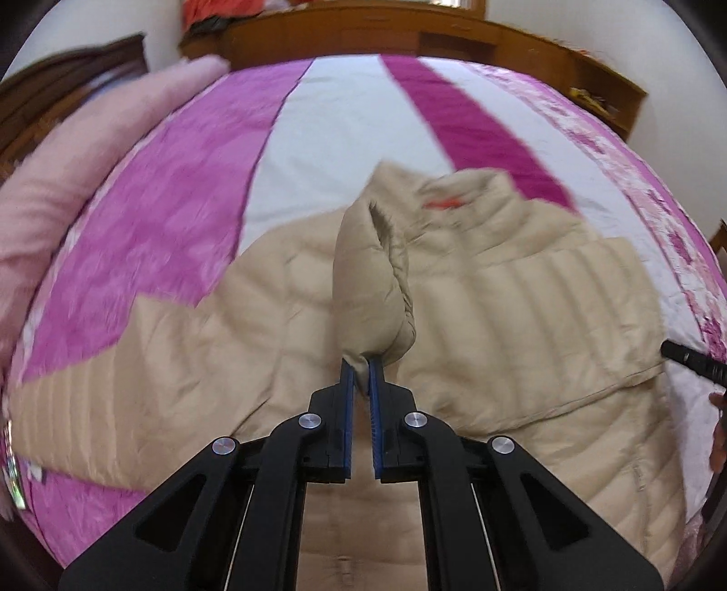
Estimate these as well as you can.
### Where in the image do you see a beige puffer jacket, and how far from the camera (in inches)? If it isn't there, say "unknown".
column 522, row 309, 8 inches

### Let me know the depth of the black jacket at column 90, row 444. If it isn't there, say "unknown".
unknown

